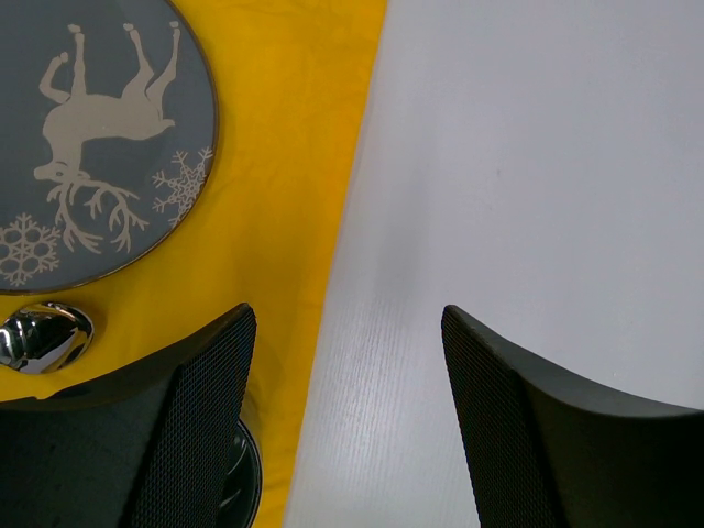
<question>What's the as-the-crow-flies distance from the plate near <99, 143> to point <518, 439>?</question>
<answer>0.283 m</answer>
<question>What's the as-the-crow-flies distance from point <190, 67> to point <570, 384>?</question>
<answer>0.276 m</answer>
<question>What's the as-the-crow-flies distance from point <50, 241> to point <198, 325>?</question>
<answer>0.098 m</answer>
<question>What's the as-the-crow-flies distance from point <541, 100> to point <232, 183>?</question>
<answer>0.242 m</answer>
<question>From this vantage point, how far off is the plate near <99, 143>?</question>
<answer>0.263 m</answer>
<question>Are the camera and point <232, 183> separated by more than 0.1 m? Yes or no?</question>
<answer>yes</answer>
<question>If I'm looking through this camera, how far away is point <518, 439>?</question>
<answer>0.081 m</answer>
